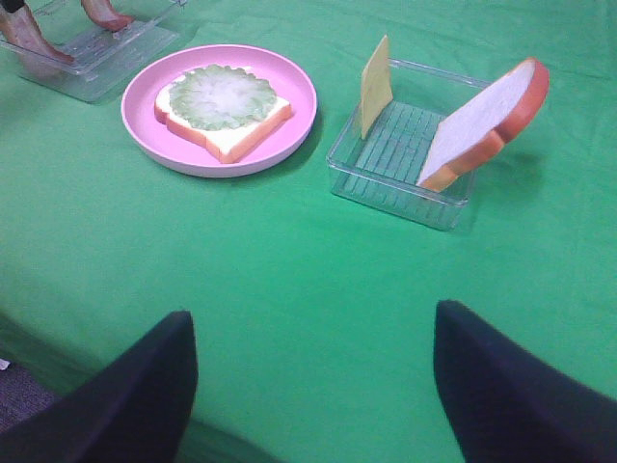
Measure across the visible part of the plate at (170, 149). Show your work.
Actual size ≈ 20.1 cm
Edges: (121, 110), (315, 110)
Size in the image = 315 − 121 = 194 px
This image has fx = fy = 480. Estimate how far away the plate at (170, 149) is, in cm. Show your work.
Distance = focal length × actual size / size in the image = 480 × 20.1 / 194 = 49.7 cm
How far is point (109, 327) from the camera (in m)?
0.38
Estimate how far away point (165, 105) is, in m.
0.51
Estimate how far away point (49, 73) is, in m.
0.58
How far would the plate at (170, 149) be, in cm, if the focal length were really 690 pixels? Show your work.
Distance = focal length × actual size / size in the image = 690 × 20.1 / 194 = 71.5 cm
